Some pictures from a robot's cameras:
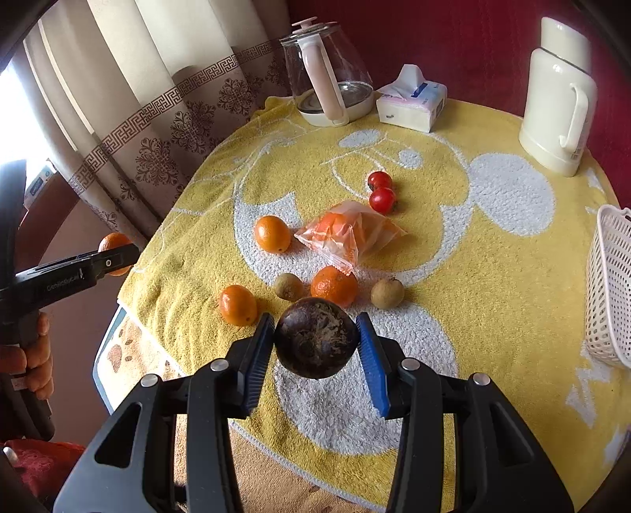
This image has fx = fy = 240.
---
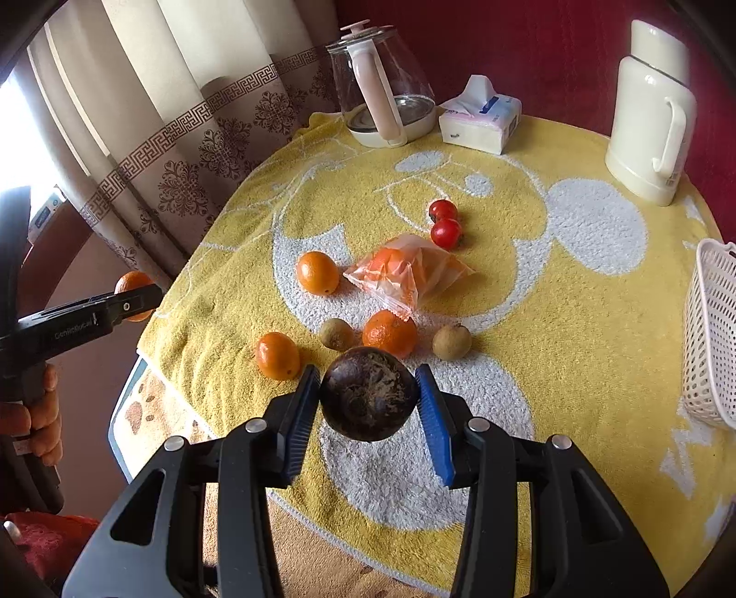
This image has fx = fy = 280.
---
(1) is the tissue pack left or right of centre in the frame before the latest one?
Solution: Right.
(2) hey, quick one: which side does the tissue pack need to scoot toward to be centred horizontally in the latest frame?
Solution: Left.
